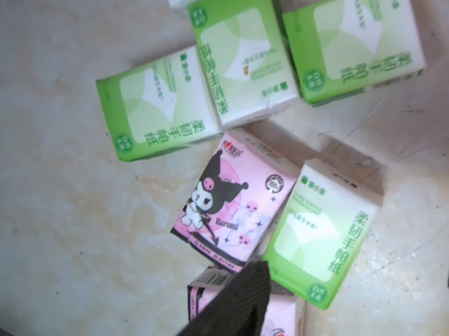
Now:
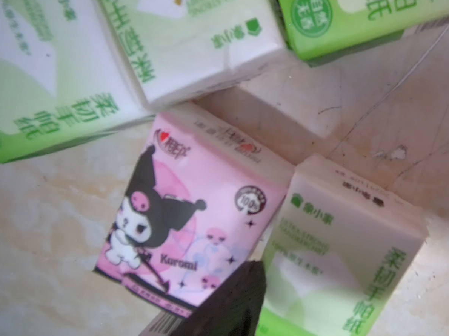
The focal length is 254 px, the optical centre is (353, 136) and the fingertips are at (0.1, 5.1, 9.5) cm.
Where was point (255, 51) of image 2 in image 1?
[283, 98]
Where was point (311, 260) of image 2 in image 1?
[310, 219]
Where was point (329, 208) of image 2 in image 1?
[324, 185]
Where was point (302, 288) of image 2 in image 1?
[303, 239]
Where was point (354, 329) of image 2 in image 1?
[335, 270]
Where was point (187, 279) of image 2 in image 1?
[230, 236]
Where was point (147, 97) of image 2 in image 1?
[221, 122]
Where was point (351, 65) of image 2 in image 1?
[337, 106]
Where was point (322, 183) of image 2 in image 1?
[320, 171]
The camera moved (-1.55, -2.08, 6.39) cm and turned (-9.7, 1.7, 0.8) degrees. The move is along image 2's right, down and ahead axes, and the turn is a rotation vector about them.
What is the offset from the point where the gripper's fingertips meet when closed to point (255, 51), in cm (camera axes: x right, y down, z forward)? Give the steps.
Same point in image 1: (283, 98)
Lens distortion: small
With the camera's turn undone = (283, 98) rotated by (9.7, -1.7, -0.8) degrees = (271, 53)
Shift in x = 271 - 255 = 16 px
Pixels from centre = 271 - 353 = -82 px
Depth = (focal length * move right - pixels from centre * move ahead) / shift = (254 * (-1.55) - (-82) * 6.39) / 16 = (-393.7 - (-523.98)) / 16 = 130.28 / 16 = 8.1 cm
Right of the camera: about -3.1 cm
Down from the camera: about -2.5 cm
Offset = (right, down, depth) - fingertips = (-3.1, -2.5, 8.1) - (0.1, 5.1, 9.5) = (-3.2, -7.6, -1.4) cm
Between the fingers? no
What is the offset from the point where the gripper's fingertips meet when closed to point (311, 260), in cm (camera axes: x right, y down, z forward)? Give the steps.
Same point in image 1: (310, 219)
Lens distortion: small
With the camera's turn undone = (310, 219) rotated by (9.7, -1.7, -0.8) degrees = (305, 174)
Shift in y = 174 - 260 = -86 px
Pixels from centre = 174 - 136 = 38 px
Depth = (focal length * move down - pixels from centre * move ahead) / shift = (254 * (-2.08) - 38 * 6.39) / (-86) = (-528.32 - 242.82) / (-86) = -771.14 / (-86) = 9.0 cm
Right of the camera: about -1.5 cm
Down from the camera: about 4.1 cm
Offset = (right, down, depth) - fingertips = (-1.5, 4.1, 9.0) - (0.1, 5.1, 9.5) = (-1.6, -1.0, -0.5) cm
Between the fingers? maybe
